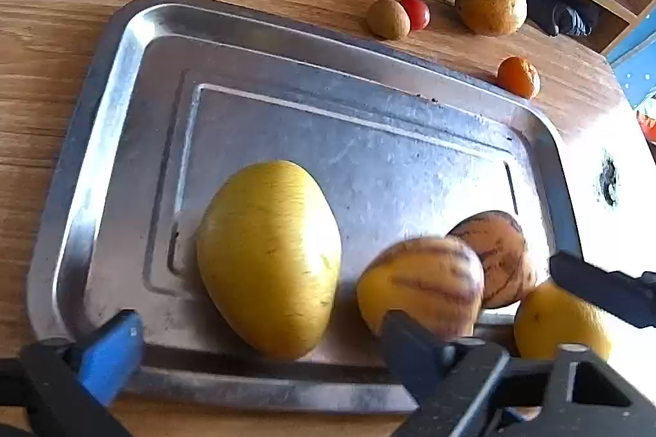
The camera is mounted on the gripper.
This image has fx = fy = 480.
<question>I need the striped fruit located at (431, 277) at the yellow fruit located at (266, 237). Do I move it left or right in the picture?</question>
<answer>Left</answer>
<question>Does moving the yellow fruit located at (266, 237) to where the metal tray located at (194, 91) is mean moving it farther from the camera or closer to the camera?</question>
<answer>Farther</answer>
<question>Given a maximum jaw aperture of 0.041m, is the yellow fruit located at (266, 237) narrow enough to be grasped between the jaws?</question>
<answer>No</answer>
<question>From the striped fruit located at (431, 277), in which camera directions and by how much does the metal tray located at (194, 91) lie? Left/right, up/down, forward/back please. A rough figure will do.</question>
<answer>0.10m left / 0.08m up / 0.07m forward</answer>
